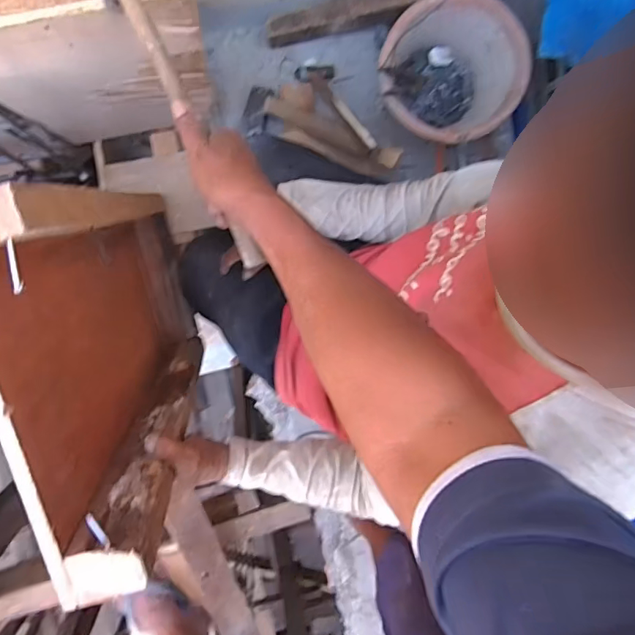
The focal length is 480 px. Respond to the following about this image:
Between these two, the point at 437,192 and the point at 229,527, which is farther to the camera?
the point at 229,527

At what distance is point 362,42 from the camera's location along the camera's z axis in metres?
0.958

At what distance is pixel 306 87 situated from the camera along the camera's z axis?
90.6cm

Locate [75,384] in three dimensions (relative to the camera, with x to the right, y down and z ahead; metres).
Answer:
(-0.241, 0.066, 0.466)

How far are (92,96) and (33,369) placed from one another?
1.541 feet

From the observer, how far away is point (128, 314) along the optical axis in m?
0.674

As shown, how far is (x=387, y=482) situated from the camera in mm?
316

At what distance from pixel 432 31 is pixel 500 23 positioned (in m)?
0.124

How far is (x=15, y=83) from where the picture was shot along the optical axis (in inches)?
22.65

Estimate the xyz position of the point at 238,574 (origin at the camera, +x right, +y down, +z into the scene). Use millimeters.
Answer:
(-386, 1208, 2350)

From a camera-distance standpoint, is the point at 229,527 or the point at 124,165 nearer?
the point at 124,165

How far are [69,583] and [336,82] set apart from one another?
3.097 feet

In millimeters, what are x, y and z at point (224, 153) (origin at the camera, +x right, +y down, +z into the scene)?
(-85, -150, 424)

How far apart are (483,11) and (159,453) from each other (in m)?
0.884

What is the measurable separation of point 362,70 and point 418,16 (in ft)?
0.583

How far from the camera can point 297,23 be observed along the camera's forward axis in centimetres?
86.5

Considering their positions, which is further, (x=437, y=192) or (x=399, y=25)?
(x=399, y=25)

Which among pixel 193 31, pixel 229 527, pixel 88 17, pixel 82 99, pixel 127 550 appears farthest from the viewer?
pixel 229 527

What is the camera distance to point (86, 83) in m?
0.625

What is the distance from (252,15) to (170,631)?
1.182 m

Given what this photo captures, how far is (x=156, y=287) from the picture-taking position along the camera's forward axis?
876mm

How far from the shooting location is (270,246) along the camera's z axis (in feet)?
1.311

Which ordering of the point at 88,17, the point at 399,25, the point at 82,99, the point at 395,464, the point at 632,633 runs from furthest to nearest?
the point at 399,25 > the point at 82,99 > the point at 88,17 > the point at 395,464 > the point at 632,633
